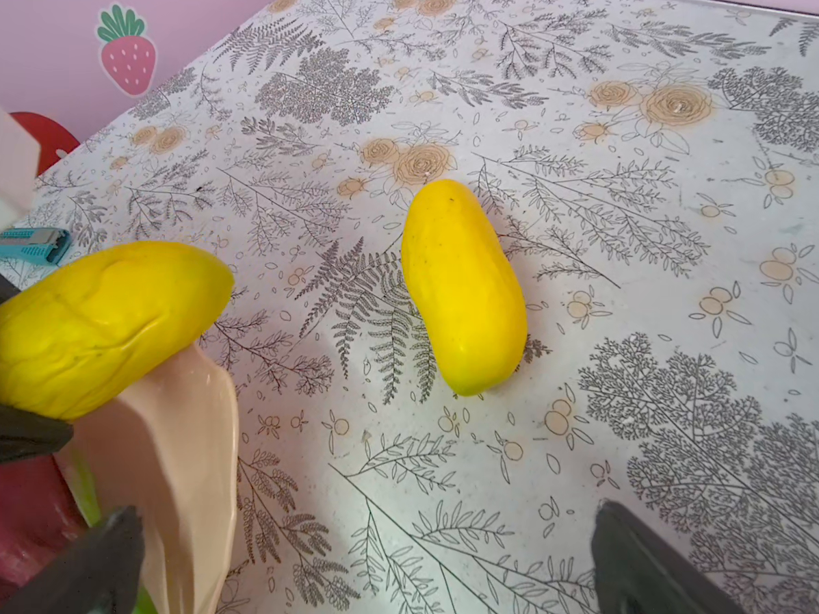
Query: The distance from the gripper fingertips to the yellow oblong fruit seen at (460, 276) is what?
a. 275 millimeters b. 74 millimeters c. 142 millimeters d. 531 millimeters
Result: c
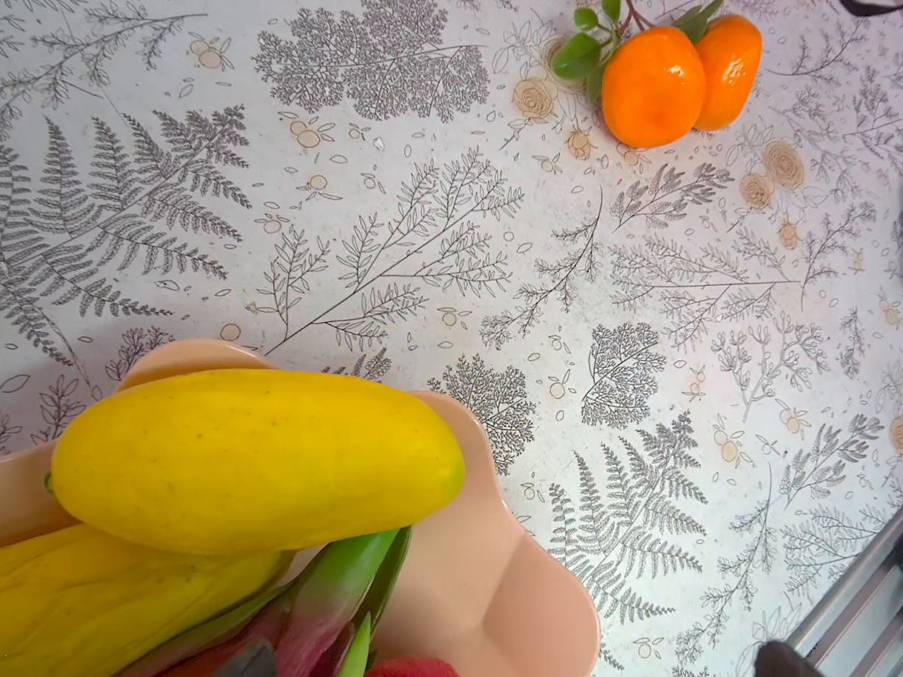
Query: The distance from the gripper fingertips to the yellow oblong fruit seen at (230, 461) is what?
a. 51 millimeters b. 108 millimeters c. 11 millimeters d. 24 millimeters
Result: b
